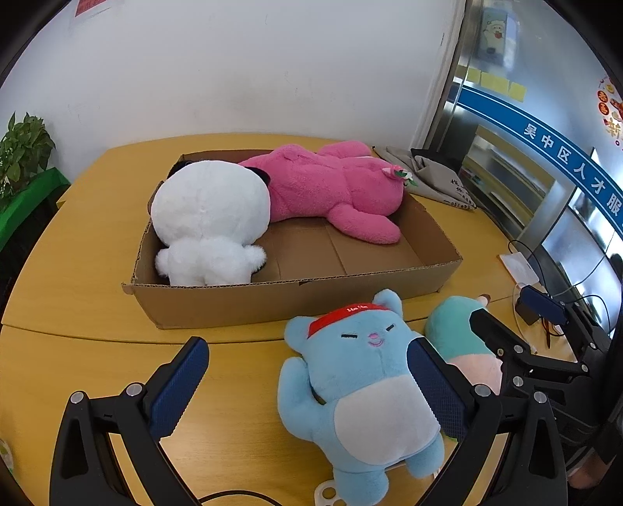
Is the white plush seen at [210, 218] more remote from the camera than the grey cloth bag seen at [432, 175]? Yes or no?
no
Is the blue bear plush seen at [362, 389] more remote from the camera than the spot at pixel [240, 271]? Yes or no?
no
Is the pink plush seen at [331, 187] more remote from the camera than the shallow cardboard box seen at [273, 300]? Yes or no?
yes
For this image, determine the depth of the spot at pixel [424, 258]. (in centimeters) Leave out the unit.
40.5
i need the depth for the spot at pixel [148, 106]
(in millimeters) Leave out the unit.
562
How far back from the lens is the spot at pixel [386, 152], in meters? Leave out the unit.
0.787
